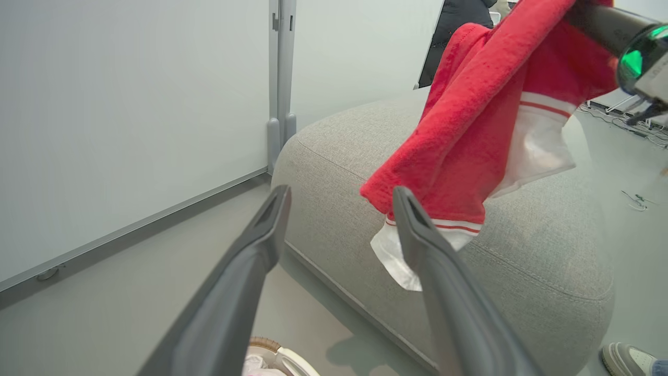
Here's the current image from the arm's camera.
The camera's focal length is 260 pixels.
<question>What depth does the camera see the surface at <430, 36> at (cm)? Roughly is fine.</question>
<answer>Approx. 131 centimeters.</answer>
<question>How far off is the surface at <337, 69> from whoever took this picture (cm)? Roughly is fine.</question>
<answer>Approx. 86 centimeters.</answer>
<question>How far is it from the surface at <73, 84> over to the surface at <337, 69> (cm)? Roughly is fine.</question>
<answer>Approx. 68 centimeters.</answer>
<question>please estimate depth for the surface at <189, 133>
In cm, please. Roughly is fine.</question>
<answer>Approx. 57 centimeters.</answer>
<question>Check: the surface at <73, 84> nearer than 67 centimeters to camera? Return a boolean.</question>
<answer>True</answer>
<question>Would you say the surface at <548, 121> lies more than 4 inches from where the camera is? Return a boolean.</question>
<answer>True</answer>
